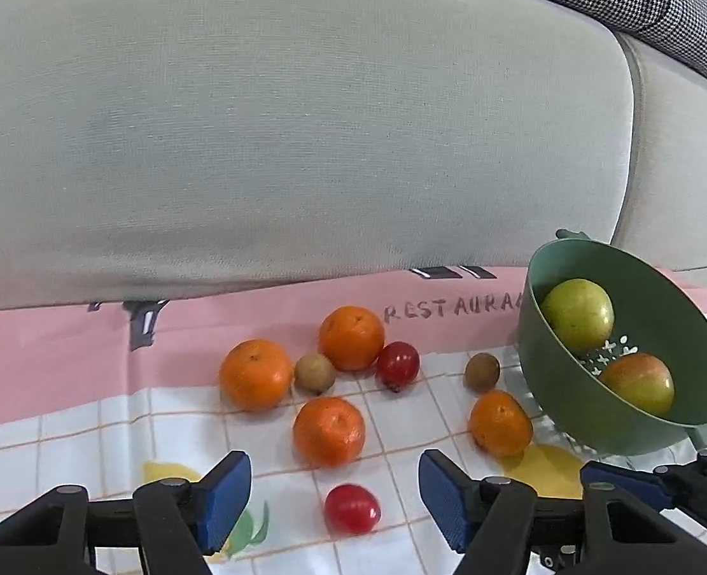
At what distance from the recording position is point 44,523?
0.071 m

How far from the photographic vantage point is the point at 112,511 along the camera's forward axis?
0.265 feet

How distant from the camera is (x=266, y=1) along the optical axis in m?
0.338

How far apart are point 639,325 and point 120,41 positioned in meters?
0.519

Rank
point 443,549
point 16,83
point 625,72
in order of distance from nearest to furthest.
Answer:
point 443,549 < point 16,83 < point 625,72

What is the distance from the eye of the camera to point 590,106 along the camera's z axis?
46.0 centimetres

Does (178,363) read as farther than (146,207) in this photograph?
No

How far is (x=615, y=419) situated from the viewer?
26.3 cm

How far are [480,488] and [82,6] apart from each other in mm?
420

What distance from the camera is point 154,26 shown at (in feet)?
1.032

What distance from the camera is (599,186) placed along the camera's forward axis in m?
0.499

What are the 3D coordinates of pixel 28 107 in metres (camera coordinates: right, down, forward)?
(-0.256, -0.154, 0.297)

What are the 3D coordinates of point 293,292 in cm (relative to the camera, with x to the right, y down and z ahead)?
(-5.1, 0.4, 40.6)

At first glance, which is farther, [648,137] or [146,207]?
[648,137]

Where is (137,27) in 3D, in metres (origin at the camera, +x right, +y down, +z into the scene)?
(-0.167, -0.213, 0.310)

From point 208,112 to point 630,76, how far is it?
1.618 ft

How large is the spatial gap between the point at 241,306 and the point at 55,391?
0.165m

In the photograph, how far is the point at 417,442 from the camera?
304mm

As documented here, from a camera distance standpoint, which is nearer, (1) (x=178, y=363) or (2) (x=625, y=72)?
(1) (x=178, y=363)

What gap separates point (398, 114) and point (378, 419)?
0.257m

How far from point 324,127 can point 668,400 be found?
355mm

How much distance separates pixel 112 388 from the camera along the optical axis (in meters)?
0.291

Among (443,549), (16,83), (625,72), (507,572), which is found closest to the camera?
(507,572)
